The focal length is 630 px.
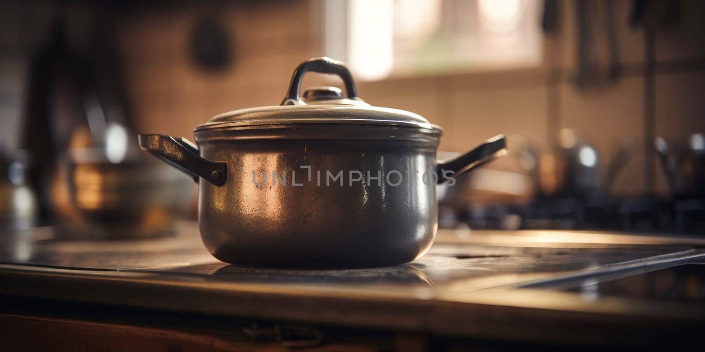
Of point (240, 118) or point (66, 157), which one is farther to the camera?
point (66, 157)

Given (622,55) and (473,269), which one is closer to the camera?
(473,269)

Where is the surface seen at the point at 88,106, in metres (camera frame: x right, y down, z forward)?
(-1.55, -0.41, 3.71)

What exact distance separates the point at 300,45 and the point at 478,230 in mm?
2078

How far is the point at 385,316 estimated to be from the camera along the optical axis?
464 millimetres

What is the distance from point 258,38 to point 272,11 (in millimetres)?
163

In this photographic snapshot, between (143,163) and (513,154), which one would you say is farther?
(513,154)

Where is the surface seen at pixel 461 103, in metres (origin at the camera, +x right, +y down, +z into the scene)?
(0.47, -0.31, 2.71)

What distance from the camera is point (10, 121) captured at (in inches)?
134

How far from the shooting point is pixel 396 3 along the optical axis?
2.97 metres

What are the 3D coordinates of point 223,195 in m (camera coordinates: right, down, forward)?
(-0.13, 0.02, 0.66)

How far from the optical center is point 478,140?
267cm

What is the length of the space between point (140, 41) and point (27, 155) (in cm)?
104

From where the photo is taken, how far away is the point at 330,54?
3127mm

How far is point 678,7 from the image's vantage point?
2227mm

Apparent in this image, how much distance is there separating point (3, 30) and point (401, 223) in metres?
3.42

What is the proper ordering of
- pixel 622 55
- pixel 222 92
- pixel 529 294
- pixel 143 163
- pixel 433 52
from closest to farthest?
1. pixel 529 294
2. pixel 143 163
3. pixel 622 55
4. pixel 433 52
5. pixel 222 92

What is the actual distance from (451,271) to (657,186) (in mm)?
1913

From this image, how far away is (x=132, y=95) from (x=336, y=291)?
3770mm

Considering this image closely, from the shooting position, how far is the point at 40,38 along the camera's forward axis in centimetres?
353

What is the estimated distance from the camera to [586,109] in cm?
240

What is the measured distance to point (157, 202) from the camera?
1203mm

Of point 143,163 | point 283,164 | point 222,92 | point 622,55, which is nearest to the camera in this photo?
point 283,164
